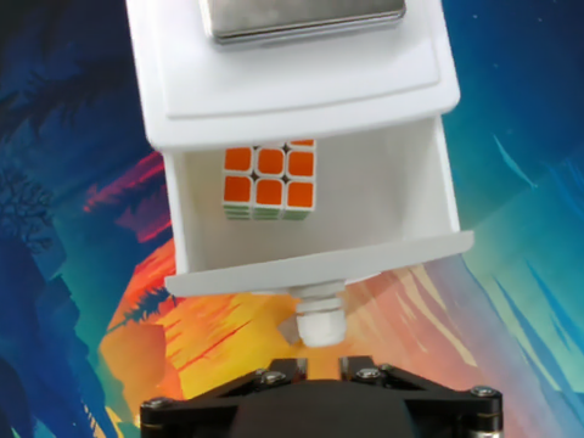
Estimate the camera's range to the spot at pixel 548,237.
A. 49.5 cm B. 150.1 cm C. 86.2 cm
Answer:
A. 49.5 cm
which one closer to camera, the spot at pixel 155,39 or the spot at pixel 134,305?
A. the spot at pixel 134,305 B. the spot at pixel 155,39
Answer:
B. the spot at pixel 155,39
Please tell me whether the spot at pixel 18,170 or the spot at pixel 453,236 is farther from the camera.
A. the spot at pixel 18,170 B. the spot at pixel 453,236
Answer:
A. the spot at pixel 18,170
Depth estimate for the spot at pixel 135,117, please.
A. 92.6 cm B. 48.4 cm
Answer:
B. 48.4 cm
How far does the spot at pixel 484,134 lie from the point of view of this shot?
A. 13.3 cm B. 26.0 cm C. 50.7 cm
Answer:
C. 50.7 cm
